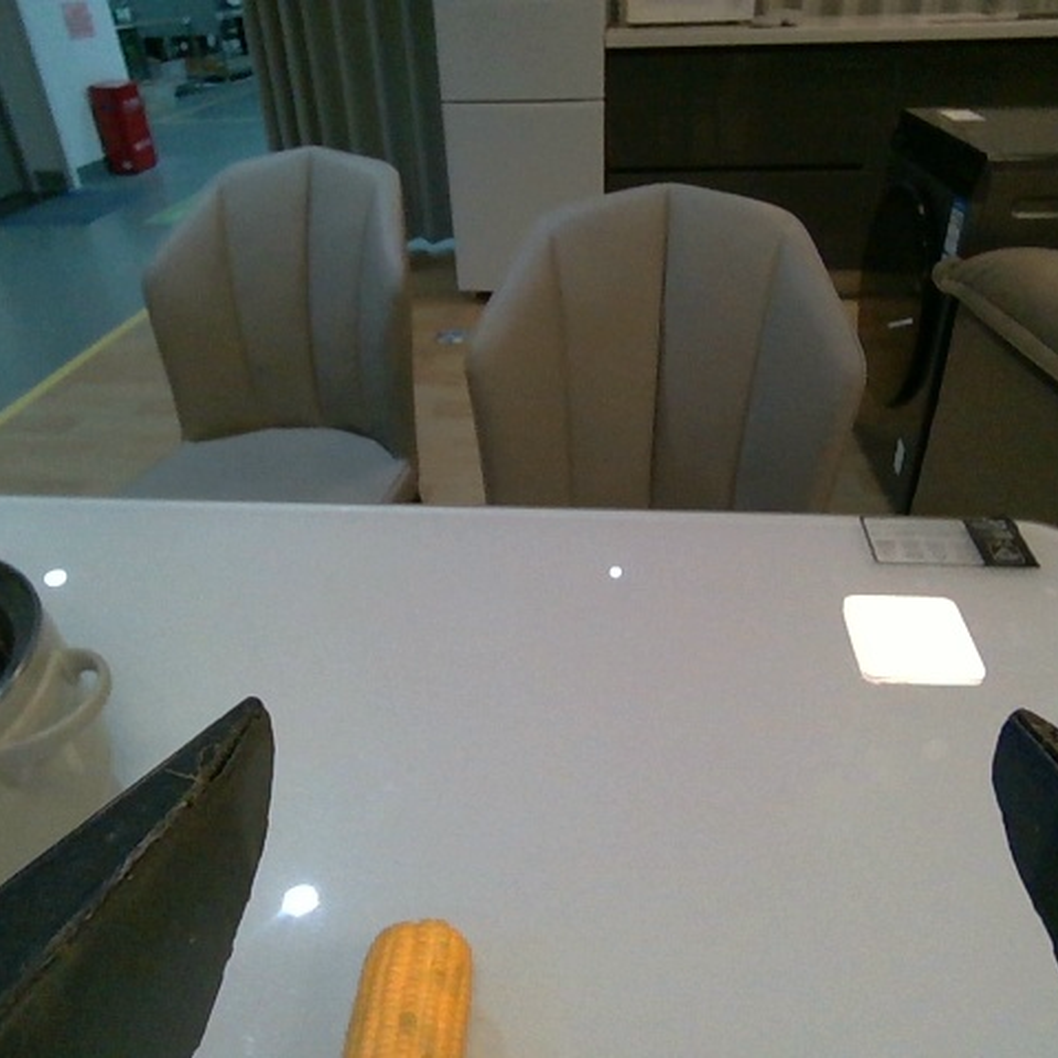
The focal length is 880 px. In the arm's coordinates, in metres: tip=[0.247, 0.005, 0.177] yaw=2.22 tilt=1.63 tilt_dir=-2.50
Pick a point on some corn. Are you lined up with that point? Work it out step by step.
Corn: pixel (411, 995)
Spot straight below the gripper: below the image
Gap right in the image ≈ -0.081 m
Gap up in the image ≈ 0.168 m
Image right, in the arm's axes = (cos(yaw), sin(yaw)) = (cos(2.22), sin(2.22)) = (-0.605, 0.797)
Image up, in the arm's axes = (-sin(yaw), cos(yaw)) = (-0.797, -0.605)
Move = gap right × image right + gap up × image up = -0.081 × (-0.605, 0.797) + 0.168 × (-0.797, -0.605) = (-0.085, -0.166) m
Goal = tip + move = (0.247, 0.005) + (-0.085, -0.166) = (0.162, -0.161) m
Length of the move = √((-0.085)² + (-0.166)²) = 0.186 m
Lined up (within 0.02 m)? 0.186 ≥ 0.02, so no
